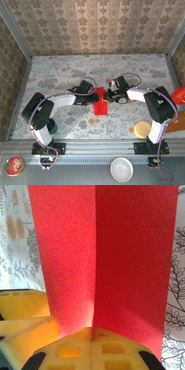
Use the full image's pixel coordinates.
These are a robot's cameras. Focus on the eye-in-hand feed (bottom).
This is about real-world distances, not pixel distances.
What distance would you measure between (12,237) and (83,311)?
0.684 ft

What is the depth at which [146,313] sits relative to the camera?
0.089 meters

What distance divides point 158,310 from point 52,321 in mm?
71

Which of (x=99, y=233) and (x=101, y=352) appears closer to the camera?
(x=101, y=352)

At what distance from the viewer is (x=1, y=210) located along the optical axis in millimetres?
255

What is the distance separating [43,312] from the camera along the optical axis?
155 millimetres

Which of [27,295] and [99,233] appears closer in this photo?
[99,233]

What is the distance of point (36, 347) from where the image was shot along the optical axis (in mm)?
94

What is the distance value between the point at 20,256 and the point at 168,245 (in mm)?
229

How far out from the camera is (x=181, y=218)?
7.0 centimetres

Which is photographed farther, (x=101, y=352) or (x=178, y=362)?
(x=178, y=362)

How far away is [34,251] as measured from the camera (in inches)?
7.81

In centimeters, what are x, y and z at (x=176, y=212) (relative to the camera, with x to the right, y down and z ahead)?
(3.9, -3.1, 7.1)

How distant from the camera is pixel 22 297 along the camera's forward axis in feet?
0.487

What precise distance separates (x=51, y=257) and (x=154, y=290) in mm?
78

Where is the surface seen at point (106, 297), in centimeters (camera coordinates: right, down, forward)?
(0.9, 1.3, 9.8)

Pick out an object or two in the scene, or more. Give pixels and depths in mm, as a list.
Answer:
- paper (119,254): 87 mm

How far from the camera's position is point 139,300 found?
89mm
